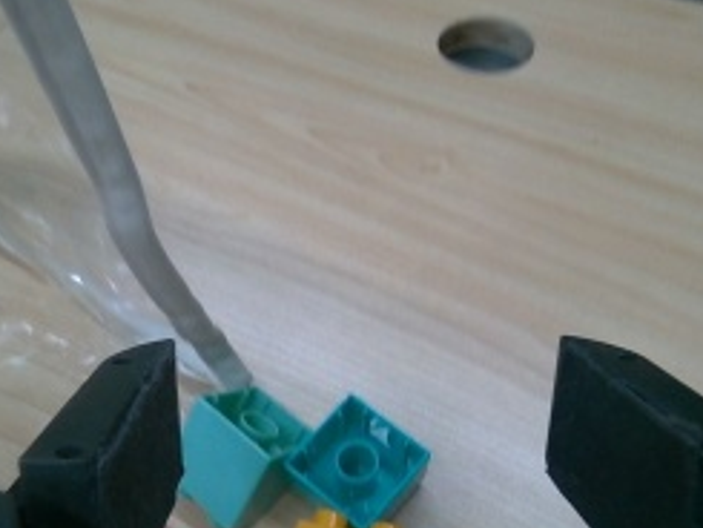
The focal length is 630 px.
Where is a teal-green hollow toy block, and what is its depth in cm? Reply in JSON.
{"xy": [242, 434], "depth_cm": 18.2}
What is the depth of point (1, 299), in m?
0.25
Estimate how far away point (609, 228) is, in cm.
25.2
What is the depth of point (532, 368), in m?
0.22
